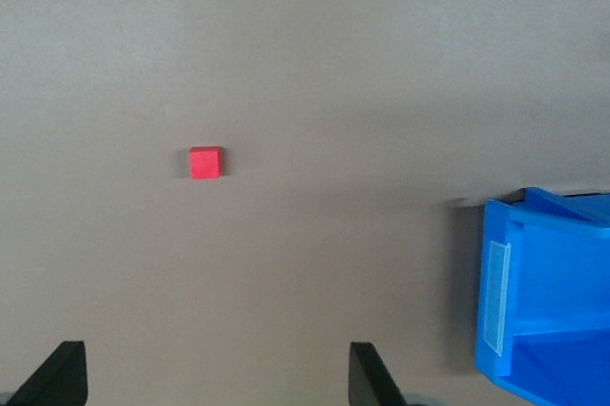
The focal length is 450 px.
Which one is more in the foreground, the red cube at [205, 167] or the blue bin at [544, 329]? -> the red cube
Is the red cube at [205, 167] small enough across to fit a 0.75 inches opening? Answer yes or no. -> no
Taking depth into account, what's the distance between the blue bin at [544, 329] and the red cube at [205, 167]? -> 53.0 centimeters
